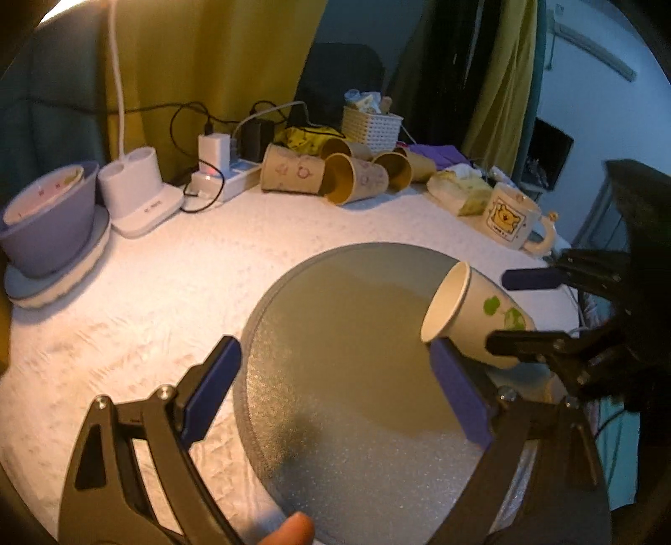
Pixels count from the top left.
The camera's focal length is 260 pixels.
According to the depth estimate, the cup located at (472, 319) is fifteen centimetres from the camera.
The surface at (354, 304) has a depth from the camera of twenty-two centimetres.
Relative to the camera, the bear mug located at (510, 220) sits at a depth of thirty-four centimetres.
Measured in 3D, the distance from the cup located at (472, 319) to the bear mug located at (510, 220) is twenty-nine centimetres.
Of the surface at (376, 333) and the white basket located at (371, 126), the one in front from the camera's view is the surface at (376, 333).
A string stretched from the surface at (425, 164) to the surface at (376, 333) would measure thirty-seven centimetres.
